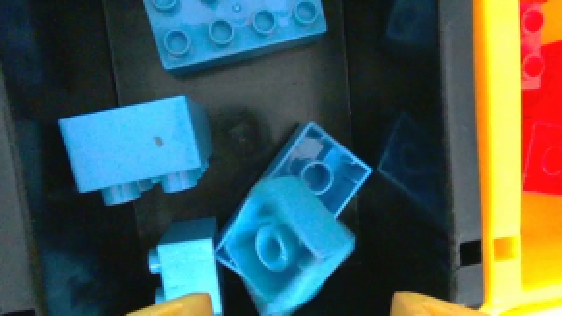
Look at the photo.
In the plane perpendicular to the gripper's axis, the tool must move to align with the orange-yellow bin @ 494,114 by 5.0 cm right and 4.4 cm up.
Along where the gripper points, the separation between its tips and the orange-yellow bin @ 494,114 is 2.5 cm.
